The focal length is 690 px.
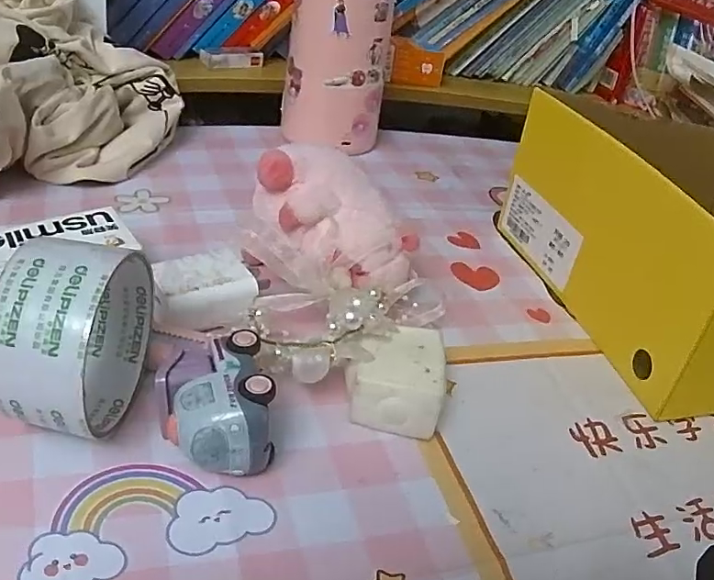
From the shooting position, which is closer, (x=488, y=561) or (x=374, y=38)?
(x=488, y=561)

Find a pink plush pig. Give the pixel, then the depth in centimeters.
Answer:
(326, 217), 38.0 centimeters

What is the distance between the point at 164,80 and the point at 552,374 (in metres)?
0.378

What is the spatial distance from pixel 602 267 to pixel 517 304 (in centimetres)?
6.3

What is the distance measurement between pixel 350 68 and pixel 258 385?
364 millimetres

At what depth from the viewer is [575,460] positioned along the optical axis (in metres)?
0.329

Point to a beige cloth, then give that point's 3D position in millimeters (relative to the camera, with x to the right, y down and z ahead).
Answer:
[15,70], at (-230, -167, 426)

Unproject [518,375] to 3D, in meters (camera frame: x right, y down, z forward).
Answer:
(0.092, 0.045, 0.378)

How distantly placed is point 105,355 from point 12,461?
65 mm

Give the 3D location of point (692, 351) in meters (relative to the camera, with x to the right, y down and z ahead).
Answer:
(0.183, 0.024, 0.342)

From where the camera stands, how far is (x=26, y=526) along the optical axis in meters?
0.237

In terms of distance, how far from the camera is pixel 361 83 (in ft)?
1.849

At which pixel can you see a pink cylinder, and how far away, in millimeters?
[338,58], 548 millimeters

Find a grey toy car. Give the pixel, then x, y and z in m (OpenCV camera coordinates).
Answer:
(221, 409), at (-0.052, 0.046, 0.260)

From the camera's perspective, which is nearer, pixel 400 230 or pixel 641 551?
pixel 641 551

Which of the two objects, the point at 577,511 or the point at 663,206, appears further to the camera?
the point at 663,206

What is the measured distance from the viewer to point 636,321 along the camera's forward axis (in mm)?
386

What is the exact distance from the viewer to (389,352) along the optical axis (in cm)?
32.4

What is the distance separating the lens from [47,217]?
44.1cm

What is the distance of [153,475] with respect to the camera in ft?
0.892

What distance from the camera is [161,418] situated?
284 millimetres

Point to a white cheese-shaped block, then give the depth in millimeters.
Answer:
(397, 382), 308 millimeters
